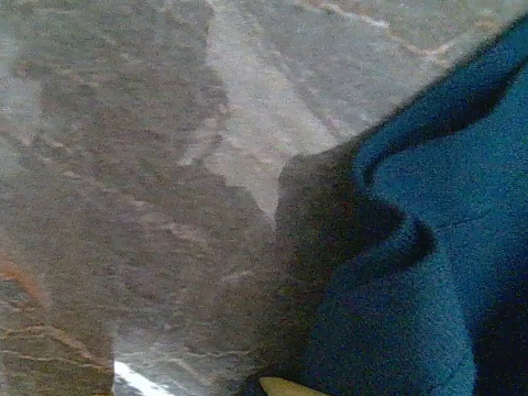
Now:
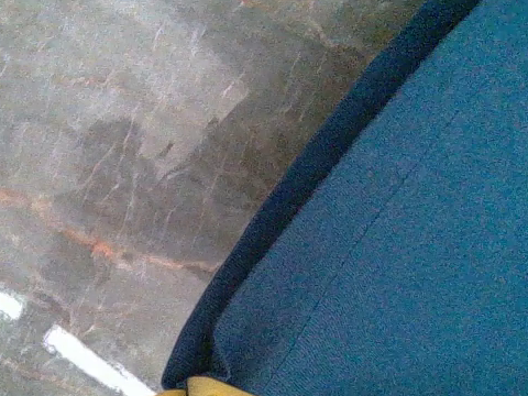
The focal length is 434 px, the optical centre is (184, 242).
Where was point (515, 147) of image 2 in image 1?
out of view
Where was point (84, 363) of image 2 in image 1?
out of view
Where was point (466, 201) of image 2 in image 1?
out of view
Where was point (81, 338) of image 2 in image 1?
out of view
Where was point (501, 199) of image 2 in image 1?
out of view
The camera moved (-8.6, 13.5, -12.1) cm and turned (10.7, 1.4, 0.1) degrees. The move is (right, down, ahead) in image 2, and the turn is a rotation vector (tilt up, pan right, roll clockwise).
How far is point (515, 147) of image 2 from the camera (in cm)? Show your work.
In image 1: out of view, so can't triangulate
Depth: about 18.1 cm
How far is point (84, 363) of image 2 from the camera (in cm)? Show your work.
In image 1: out of view, so can't triangulate
Depth: about 21.4 cm
